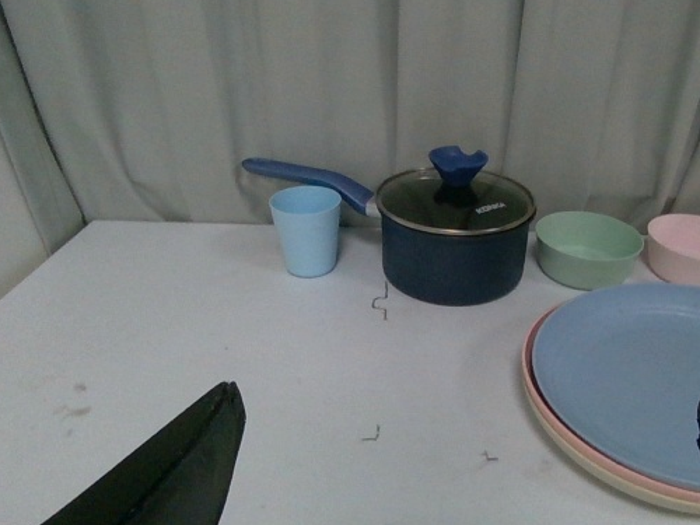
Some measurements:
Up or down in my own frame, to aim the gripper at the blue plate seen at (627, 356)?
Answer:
down
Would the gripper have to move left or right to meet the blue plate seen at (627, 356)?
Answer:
right
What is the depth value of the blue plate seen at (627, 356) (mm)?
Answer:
499
